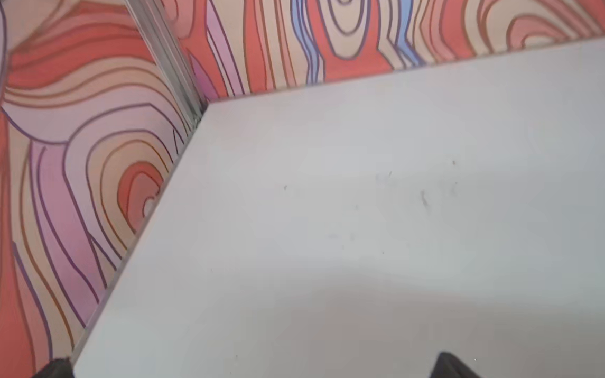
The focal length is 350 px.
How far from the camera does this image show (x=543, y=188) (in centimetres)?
33.1

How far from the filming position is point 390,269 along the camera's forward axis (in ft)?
1.019

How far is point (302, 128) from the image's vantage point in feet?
1.539

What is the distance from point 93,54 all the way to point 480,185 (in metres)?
0.451

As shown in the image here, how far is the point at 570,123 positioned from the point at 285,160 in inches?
10.71

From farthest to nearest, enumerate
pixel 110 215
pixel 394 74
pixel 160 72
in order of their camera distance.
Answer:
pixel 160 72
pixel 394 74
pixel 110 215

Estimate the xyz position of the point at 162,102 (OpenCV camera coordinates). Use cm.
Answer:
(-22.7, -13.1, 53.8)

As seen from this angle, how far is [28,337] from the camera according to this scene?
0.324 meters

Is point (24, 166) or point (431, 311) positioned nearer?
point (431, 311)

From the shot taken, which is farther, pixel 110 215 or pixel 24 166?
pixel 110 215

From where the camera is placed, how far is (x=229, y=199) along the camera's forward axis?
1.347 feet

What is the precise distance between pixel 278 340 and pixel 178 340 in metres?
0.093

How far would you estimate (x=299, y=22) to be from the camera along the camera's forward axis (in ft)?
1.637

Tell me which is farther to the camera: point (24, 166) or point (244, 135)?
point (244, 135)

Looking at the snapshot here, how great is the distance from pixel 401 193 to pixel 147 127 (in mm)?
368

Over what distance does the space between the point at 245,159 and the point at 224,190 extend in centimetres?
5.1

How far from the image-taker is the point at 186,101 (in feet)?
1.902

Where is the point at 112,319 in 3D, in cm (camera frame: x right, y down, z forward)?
(-19.3, 12.4, 33.5)

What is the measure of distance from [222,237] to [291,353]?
14.0 cm

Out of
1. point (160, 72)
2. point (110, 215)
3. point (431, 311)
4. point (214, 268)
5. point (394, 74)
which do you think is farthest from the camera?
point (160, 72)

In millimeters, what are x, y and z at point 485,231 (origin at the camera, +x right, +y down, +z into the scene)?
(143, 32, 316)

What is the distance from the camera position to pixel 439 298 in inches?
11.29

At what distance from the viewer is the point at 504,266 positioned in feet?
0.962
